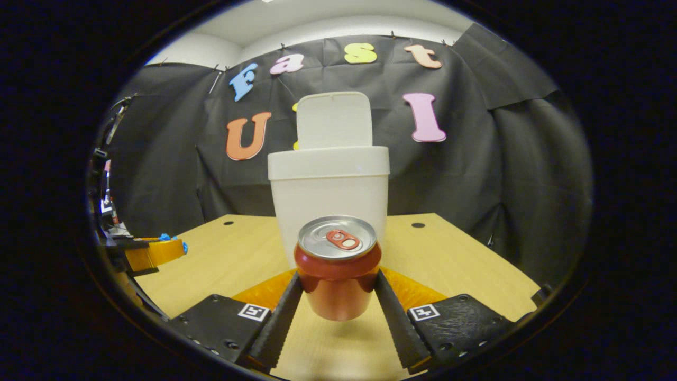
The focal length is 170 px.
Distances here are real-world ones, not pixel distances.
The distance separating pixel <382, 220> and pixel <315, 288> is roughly 0.187 metres.
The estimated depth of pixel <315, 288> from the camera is 0.102 metres.
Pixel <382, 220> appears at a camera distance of 0.267 metres.
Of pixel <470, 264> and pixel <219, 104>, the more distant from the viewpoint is pixel <219, 104>.
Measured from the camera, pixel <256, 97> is 0.752 metres away.
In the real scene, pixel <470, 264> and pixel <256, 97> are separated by 1.276 metres, point to point.
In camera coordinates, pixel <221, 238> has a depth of 0.511 metres.
